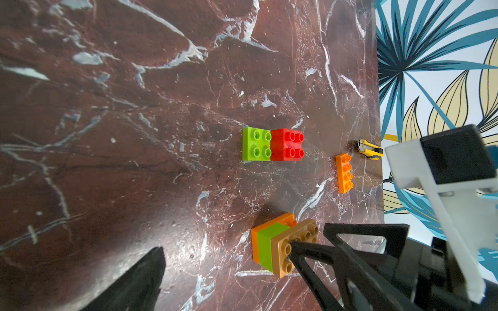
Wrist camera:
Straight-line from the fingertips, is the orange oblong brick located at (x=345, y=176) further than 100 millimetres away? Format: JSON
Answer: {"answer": true}
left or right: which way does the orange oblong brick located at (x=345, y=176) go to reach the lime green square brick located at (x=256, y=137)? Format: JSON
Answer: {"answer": "left"}
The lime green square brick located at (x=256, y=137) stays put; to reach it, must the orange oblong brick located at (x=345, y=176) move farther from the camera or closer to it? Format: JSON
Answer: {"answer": "closer"}
